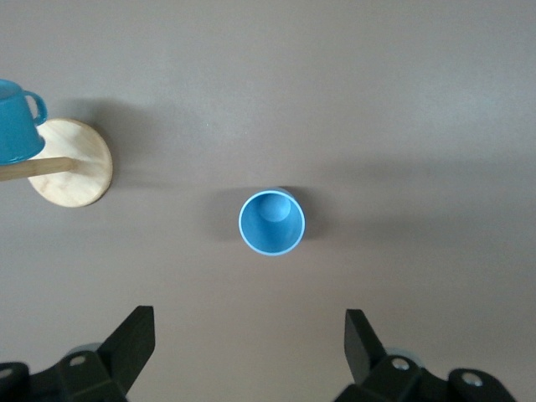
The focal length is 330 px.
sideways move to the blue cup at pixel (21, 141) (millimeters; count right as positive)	-262
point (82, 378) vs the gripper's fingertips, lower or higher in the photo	lower
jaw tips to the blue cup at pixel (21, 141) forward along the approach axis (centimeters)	19.6
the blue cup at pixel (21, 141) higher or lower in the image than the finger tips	higher
